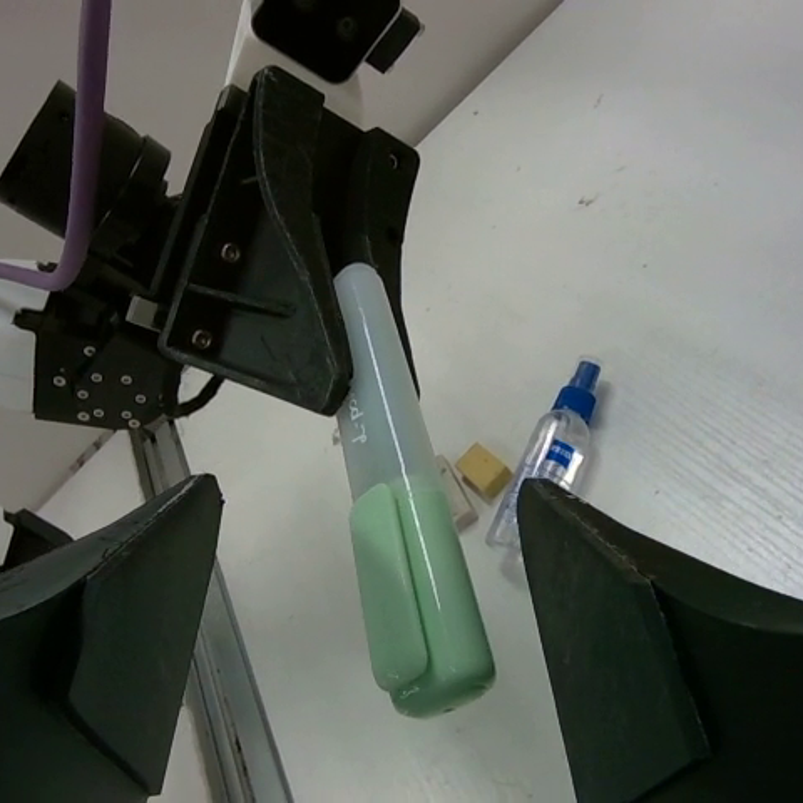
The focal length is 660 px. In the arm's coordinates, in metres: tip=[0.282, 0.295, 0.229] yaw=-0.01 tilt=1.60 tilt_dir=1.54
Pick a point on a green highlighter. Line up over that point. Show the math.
Green highlighter: at (429, 644)
Spot straight below the gripper: (365, 490)
Offset right in the picture ≈ 0.015 m
Offset up in the picture ≈ -0.040 m
Picture right, in the arm's axes = (cos(yaw), sin(yaw)) = (cos(-0.01), sin(-0.01)) = (1.000, -0.010)
Picture up, in the arm's axes = (-sin(yaw), cos(yaw)) = (0.010, 1.000)
Move = offset right · picture right + offset up · picture up = 0.015 · (1.000, -0.010) + (-0.040) · (0.010, 1.000) = (0.015, -0.040) m
New position = tip + move = (0.282, 0.295) + (0.015, -0.040) = (0.297, 0.255) m
Length of the move = √(0.015² + (-0.040)²) = 0.043 m
Lined up to begin with (within 0.02 m)? 0.043 ≥ 0.02, so no
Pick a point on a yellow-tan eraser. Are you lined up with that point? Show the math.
Yellow-tan eraser: at (484, 472)
Spot straight below the gripper: (365, 490)
Offset right in the picture ≈ -0.058 m, after correcting for the viewing angle (in raw pixels, the point is right of the landing spot)
Offset up in the picture ≈ 0.161 m
Picture right, in the arm's axes = (cos(yaw), sin(yaw)) = (cos(-0.01), sin(-0.01)) = (1.000, -0.010)
Picture up, in the arm's axes = (-sin(yaw), cos(yaw)) = (0.010, 1.000)
Move = offset right · picture right + offset up · picture up = -0.058 · (1.000, -0.010) + 0.161 · (0.010, 1.000) = (-0.056, 0.162) m
New position = tip + move = (0.282, 0.295) + (-0.056, 0.162) = (0.226, 0.457) m
Length of the move = √((-0.056)² + 0.162²) = 0.171 m
Lined up (within 0.02 m)? 0.171 ≥ 0.02, so no
